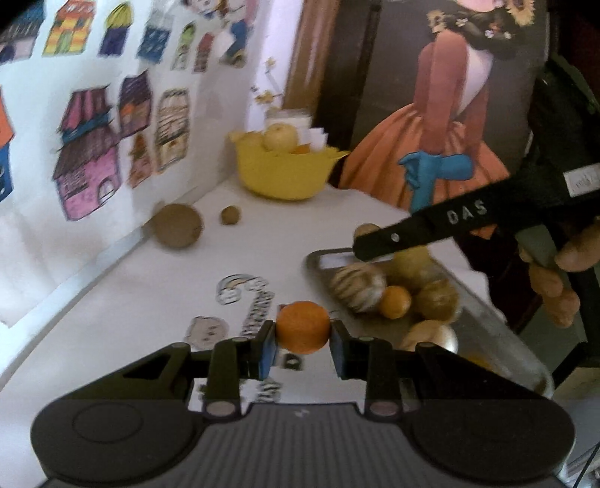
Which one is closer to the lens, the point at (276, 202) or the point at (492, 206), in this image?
The point at (492, 206).

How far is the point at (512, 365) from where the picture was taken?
0.234 m.

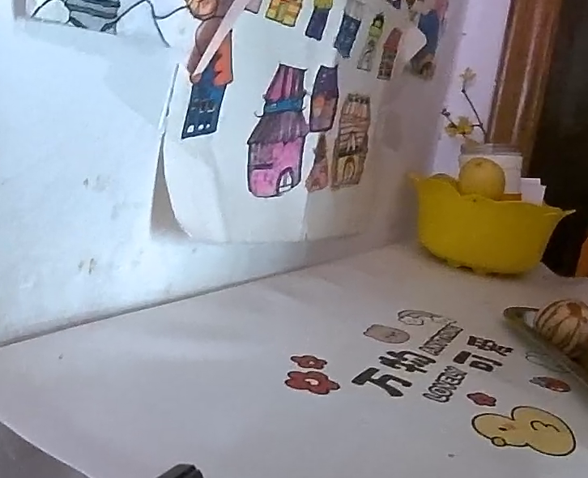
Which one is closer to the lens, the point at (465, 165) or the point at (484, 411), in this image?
The point at (484, 411).

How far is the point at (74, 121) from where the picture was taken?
0.326 m.

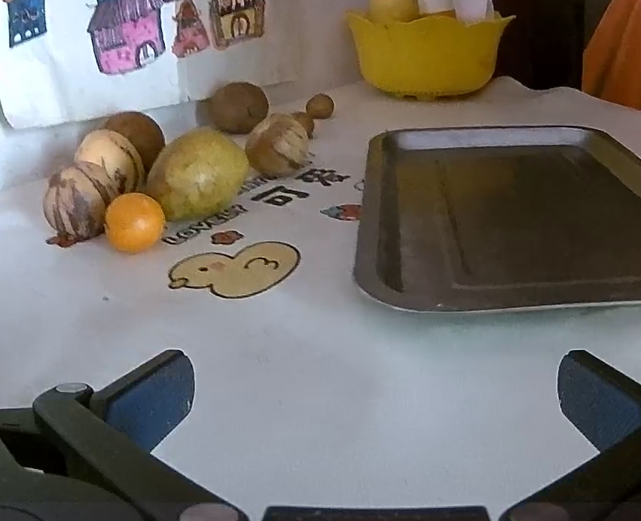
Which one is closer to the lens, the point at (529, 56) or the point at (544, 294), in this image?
The point at (544, 294).

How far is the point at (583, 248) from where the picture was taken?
0.282 m.

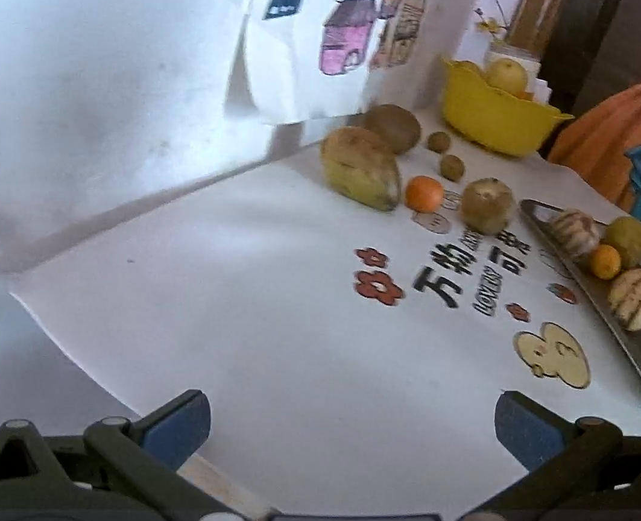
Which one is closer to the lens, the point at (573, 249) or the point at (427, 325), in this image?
The point at (427, 325).

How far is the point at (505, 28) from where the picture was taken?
0.652 m.

